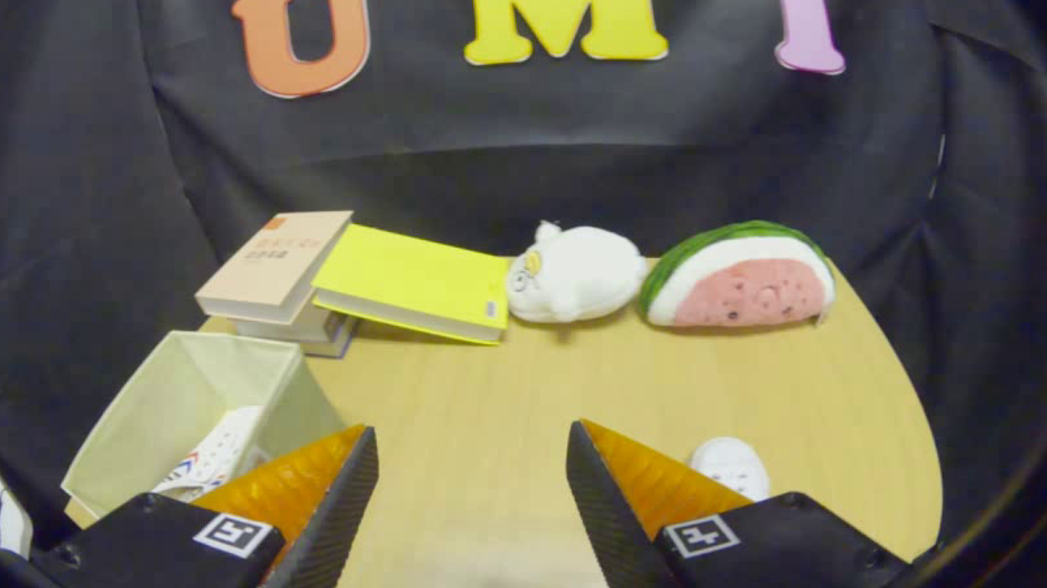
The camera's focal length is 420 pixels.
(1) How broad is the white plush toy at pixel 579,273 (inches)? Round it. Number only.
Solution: 7
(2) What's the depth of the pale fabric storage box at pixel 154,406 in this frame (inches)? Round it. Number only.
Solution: 13
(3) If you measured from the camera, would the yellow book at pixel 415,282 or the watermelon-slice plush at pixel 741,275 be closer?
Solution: watermelon-slice plush
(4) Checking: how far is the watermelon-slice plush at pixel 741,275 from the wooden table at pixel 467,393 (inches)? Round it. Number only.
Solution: 15
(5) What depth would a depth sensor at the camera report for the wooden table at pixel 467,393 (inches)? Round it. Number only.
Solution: 19
